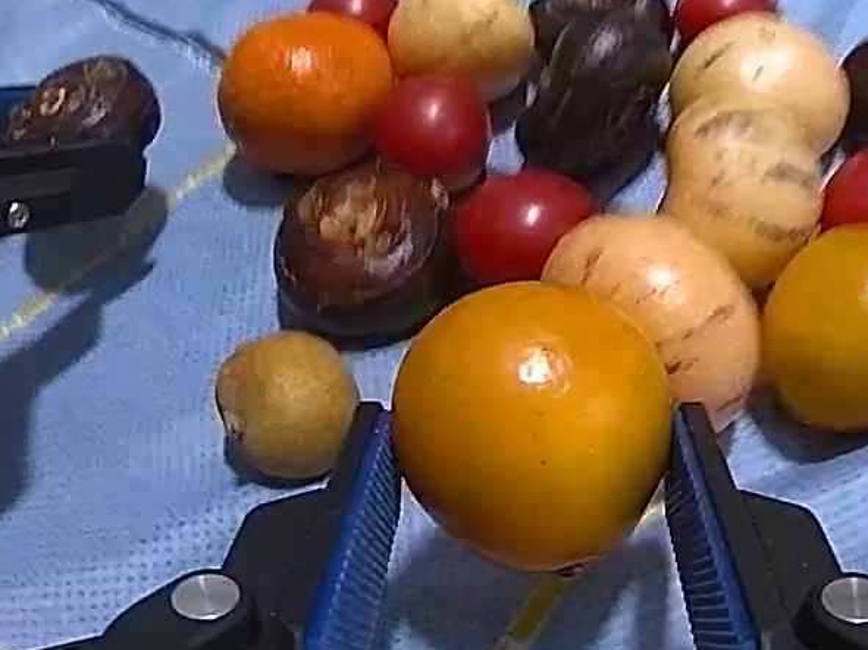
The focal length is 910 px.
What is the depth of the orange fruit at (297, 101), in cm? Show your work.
Actual size ≈ 4.2 cm
Opposite edges: (272, 170), (331, 15)
Size in pixels = √((331 − 272)² + (170 − 15)²) = 166 px
Depth = focal length × actual size / size in pixels = 910 × 4.2 / 166 = 23.0 cm
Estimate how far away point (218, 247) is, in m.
0.218
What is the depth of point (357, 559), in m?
0.089
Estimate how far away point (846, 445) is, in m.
0.156
